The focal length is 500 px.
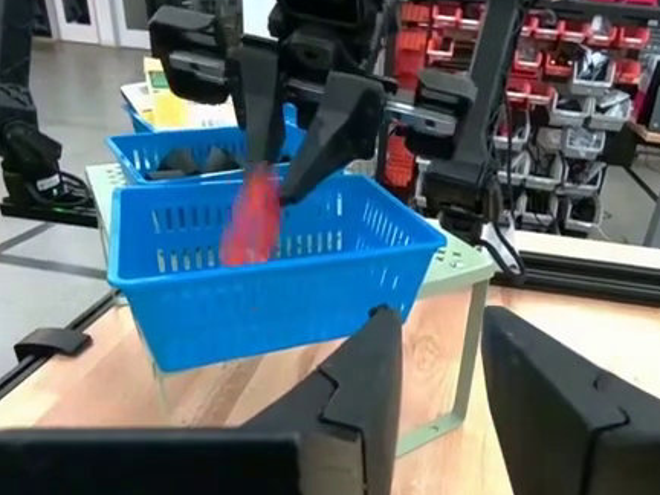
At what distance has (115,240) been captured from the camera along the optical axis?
0.773 ft

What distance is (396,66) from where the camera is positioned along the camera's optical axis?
95.88 inches

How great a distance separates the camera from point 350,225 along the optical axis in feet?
1.107

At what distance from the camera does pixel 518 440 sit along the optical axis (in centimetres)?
7.9

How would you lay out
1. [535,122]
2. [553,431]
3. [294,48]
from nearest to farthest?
[553,431]
[294,48]
[535,122]

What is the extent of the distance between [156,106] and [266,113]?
232mm

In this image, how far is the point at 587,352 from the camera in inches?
19.05

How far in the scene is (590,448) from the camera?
5.5cm

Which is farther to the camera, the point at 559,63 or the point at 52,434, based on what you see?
the point at 559,63

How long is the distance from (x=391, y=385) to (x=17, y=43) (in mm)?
810

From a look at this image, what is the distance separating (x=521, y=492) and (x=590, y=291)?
1.891ft

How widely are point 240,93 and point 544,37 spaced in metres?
1.952

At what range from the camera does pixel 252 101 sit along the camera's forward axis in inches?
10.25

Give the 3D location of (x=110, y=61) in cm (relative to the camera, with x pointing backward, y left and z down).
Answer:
(-557.1, 232.4, -199.4)

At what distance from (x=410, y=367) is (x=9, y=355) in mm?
1695

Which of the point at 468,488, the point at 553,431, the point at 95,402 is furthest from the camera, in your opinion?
the point at 95,402

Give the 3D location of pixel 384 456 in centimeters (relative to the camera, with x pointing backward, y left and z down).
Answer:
(-7.3, -0.8, 3.1)

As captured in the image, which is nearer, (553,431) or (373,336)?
(553,431)

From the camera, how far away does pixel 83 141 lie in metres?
3.548

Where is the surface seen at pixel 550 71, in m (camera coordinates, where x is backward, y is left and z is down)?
(-1.882, -0.892, -0.714)

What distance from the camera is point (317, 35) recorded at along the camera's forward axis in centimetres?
26.7

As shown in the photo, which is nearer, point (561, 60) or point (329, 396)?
point (329, 396)

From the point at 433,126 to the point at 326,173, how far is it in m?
0.070
